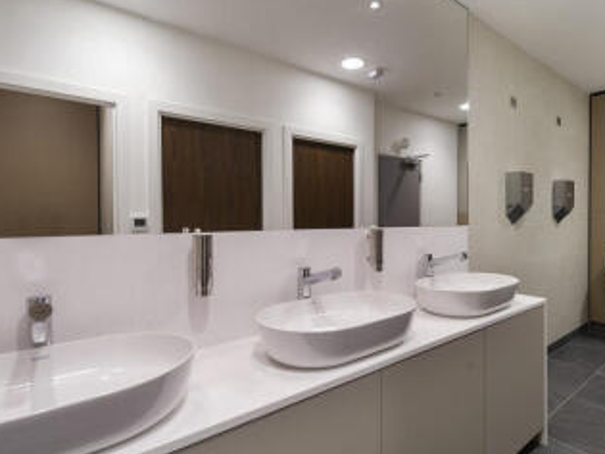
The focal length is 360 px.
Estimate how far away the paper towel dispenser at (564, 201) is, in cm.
326.0
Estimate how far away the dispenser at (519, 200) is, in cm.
265.1
